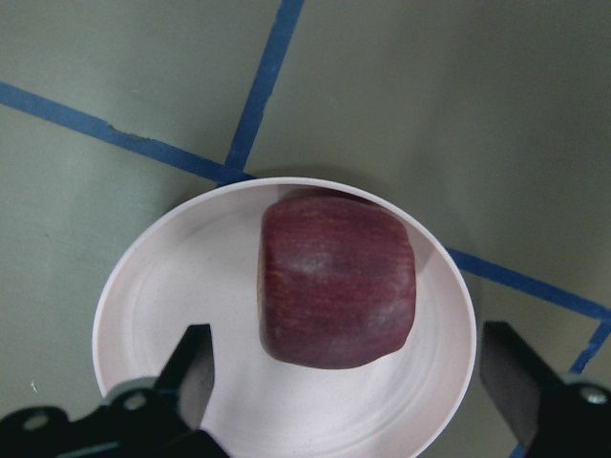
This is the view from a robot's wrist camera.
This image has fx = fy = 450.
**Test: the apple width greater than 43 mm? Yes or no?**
yes

